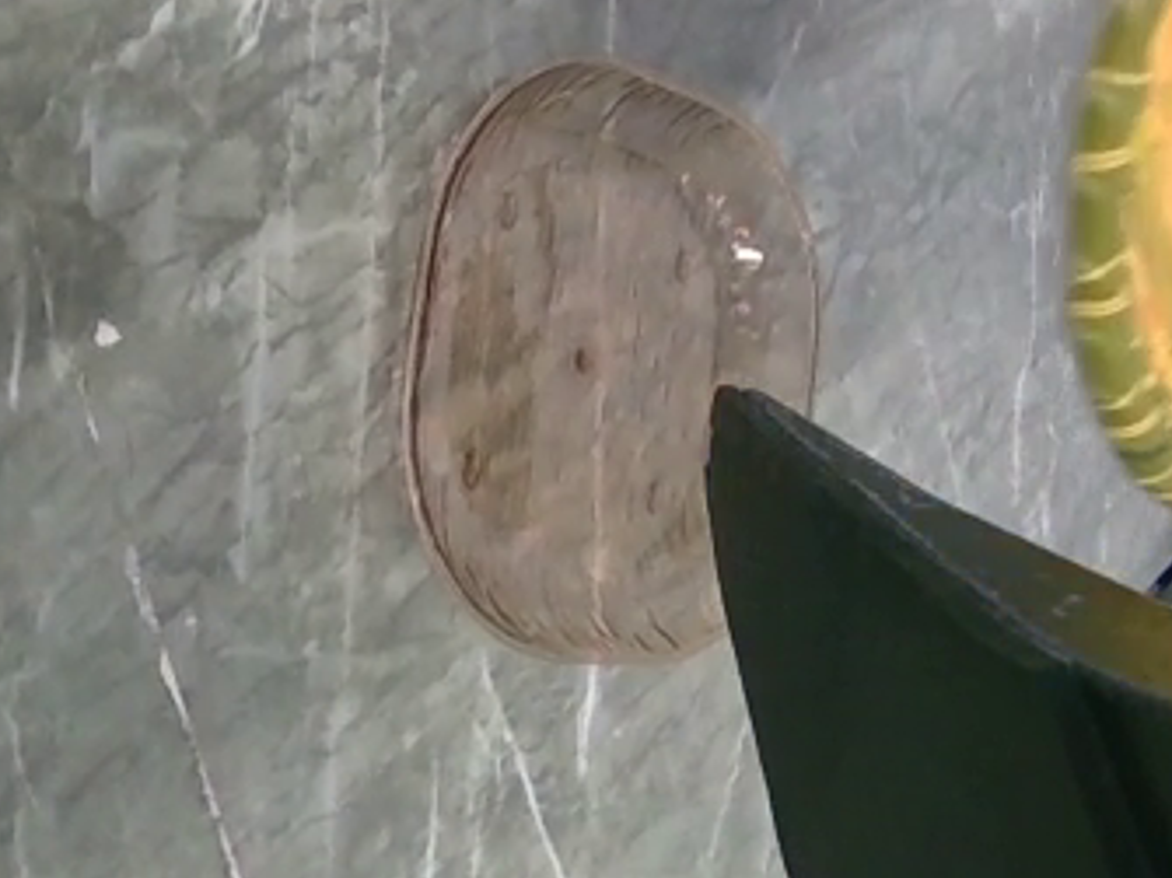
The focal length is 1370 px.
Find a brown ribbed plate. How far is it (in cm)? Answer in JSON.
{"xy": [610, 355], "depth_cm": 35.8}
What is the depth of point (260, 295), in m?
0.292
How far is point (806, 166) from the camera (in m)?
0.415
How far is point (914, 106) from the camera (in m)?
0.452
